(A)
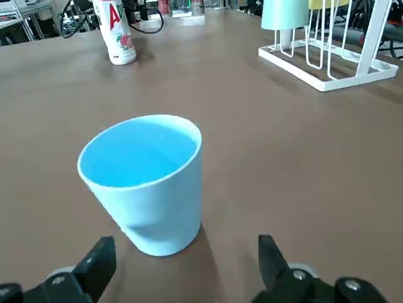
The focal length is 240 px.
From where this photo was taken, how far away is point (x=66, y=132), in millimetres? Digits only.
358
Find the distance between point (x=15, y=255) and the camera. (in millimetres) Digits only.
197
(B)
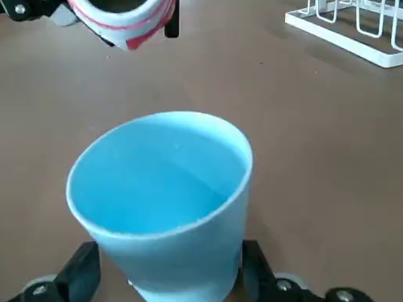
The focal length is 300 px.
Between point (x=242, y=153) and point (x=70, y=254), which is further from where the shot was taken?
point (x=70, y=254)
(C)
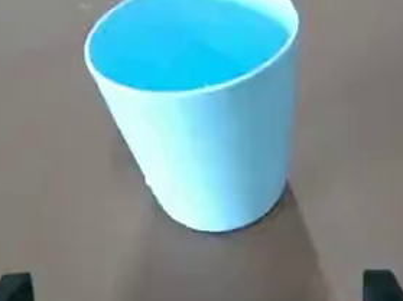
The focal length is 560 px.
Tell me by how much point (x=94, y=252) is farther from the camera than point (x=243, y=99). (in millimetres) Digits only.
57
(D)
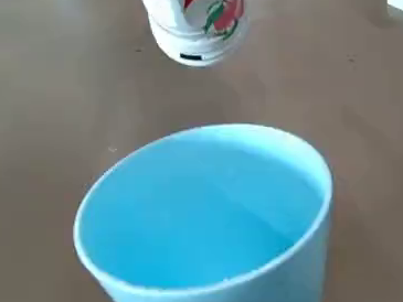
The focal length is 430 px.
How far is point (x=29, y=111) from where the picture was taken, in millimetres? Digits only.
434
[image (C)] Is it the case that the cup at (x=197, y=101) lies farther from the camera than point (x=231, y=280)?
No.
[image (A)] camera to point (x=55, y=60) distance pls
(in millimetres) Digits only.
728
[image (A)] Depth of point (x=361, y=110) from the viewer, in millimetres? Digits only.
310
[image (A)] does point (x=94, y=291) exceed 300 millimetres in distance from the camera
No.
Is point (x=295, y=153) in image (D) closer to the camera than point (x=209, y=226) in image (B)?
No.
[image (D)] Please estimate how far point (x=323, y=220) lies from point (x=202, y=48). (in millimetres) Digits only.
129
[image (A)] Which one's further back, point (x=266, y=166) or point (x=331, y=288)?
point (x=266, y=166)
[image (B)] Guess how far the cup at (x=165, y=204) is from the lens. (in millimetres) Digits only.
172
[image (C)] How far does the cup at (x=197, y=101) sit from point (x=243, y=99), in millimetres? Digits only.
16
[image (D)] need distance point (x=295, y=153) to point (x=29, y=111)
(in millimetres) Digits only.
352
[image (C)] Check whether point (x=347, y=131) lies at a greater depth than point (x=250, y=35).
Yes.
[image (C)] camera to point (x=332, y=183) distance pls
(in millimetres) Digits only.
242
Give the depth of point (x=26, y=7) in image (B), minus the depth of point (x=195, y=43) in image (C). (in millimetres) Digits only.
-54
